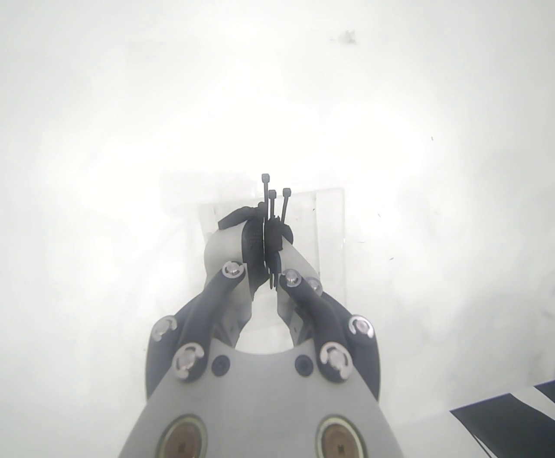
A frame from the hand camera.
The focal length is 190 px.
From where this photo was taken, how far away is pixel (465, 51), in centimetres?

15.9 cm

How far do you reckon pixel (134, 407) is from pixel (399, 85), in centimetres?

37.0 cm

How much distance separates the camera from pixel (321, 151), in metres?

0.161 m

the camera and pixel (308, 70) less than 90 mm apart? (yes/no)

no

